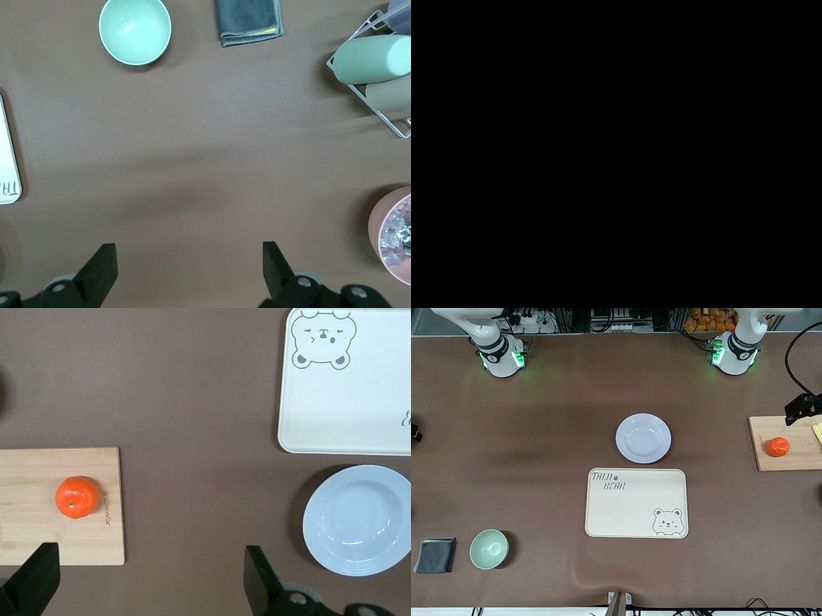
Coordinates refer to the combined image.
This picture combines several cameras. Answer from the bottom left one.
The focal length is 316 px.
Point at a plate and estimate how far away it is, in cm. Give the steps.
Position in the image: (361, 519)
Endpoints: (320, 563), (405, 478)
Size in pixels = sqrt((405 - 320)^2 + (563 - 478)^2) = 120 px
Actual size: about 22.2 cm
Depth = focal length * actual size / size in pixels = 316 * 22.2 / 120 = 58.5 cm
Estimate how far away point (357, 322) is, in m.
0.553
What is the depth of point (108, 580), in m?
0.645
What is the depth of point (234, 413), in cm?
58.6
